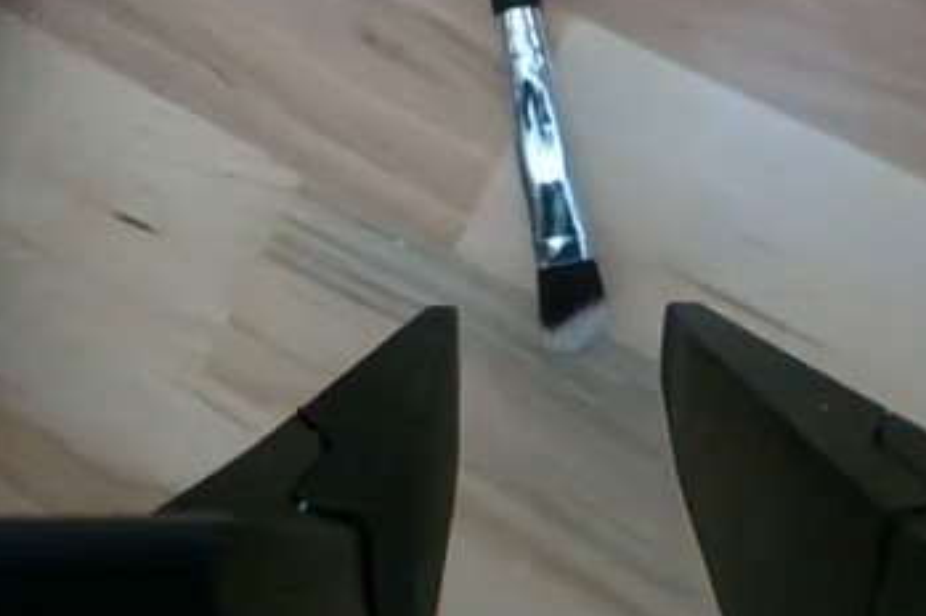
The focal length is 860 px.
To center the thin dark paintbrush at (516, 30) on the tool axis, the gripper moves 0.7 centimeters left and 3.3 centimeters up.
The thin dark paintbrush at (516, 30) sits 5.6 centimeters from the gripper's fingertips.
